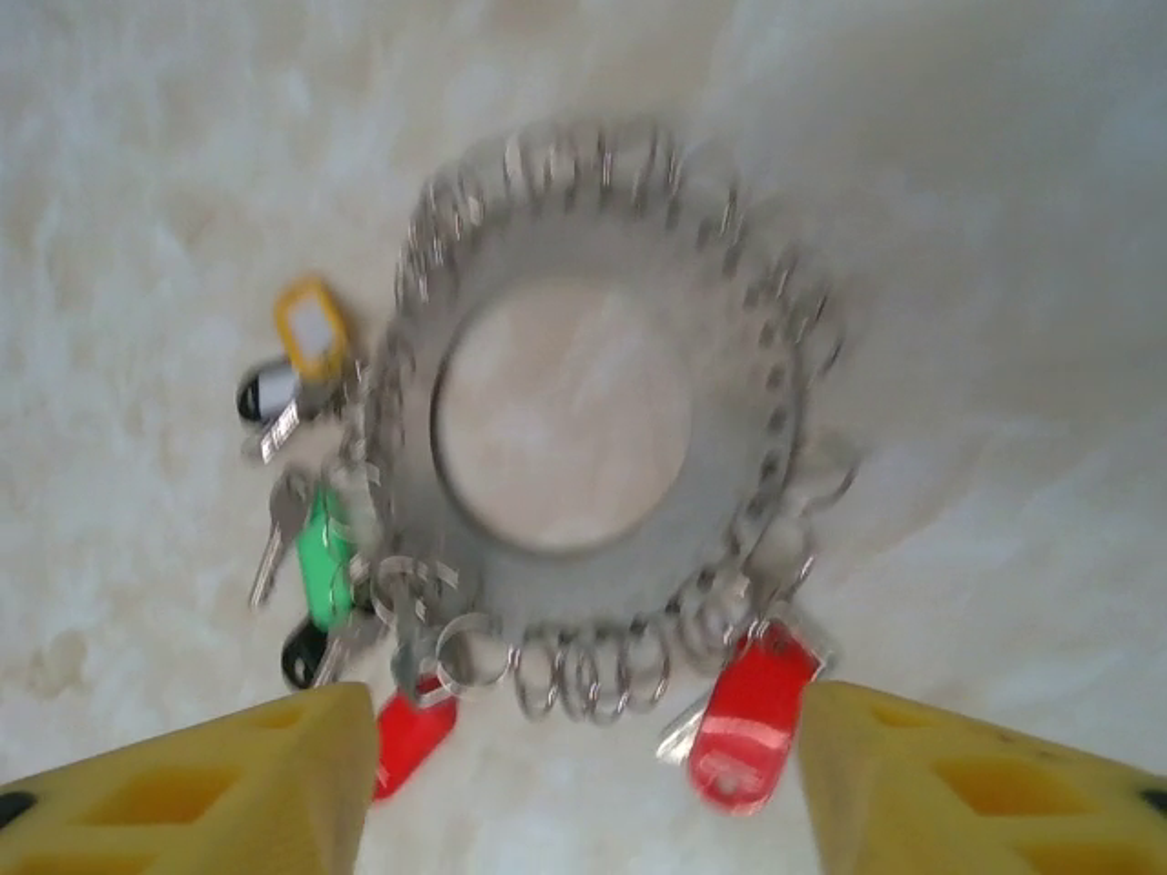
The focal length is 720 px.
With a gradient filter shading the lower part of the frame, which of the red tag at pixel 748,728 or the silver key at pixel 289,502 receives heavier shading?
the red tag
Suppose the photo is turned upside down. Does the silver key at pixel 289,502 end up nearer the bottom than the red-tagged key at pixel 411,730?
yes
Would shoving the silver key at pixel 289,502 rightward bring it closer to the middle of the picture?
yes
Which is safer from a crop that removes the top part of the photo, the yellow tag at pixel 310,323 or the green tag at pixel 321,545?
the green tag
